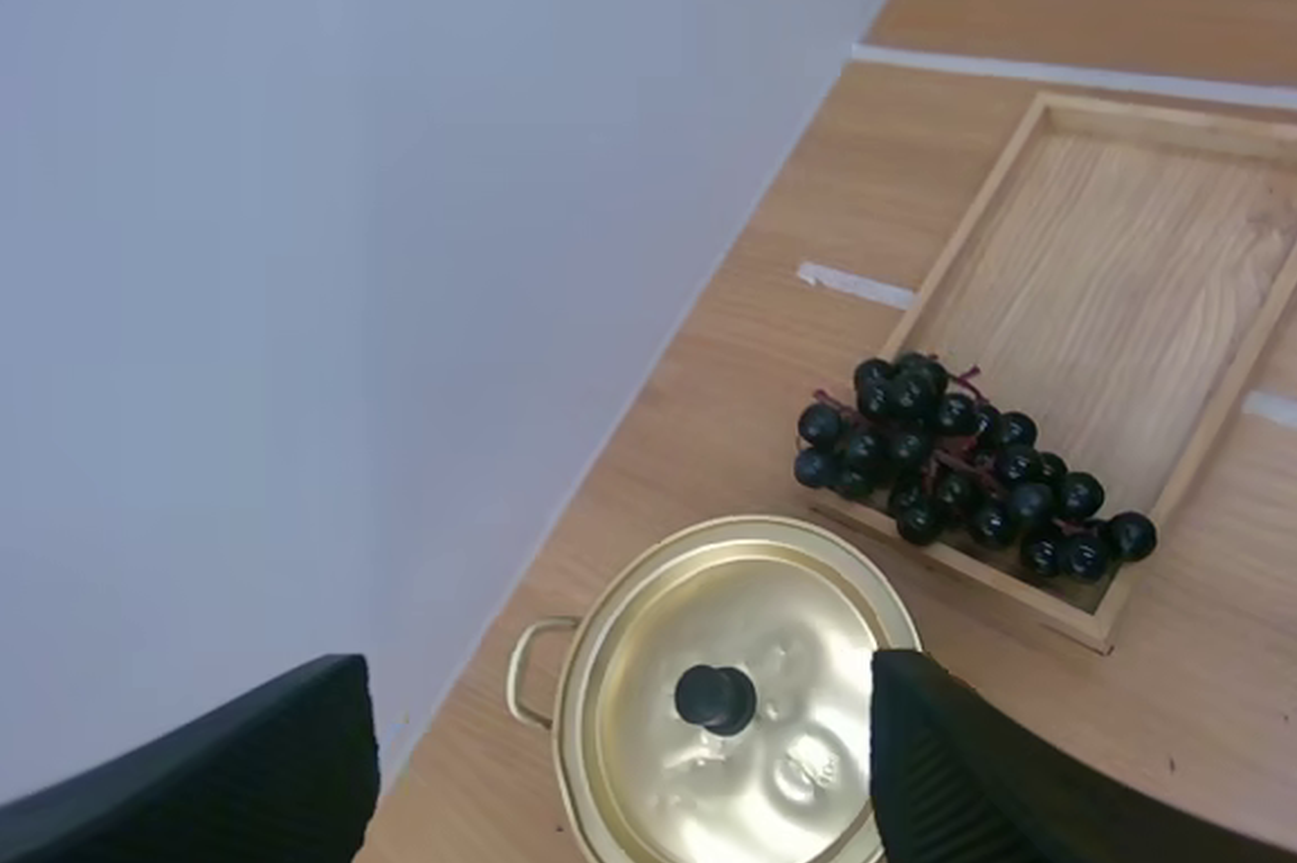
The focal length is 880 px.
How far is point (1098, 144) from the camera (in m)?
0.436
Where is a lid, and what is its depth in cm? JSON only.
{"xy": [713, 702], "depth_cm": 31.9}
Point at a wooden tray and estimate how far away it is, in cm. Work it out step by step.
Location: (1129, 257)
Endpoints: (985, 183), (1267, 342)
Size in the image = √((1267 - 985)² + (342 - 183)²) = 324 px
True size ≈ 15.1 cm
Distance from the camera = focal length × true size / size in the image = 880 × 15.1 / 324 = 41.0 cm
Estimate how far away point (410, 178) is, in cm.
38.1
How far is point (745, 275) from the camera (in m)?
0.503
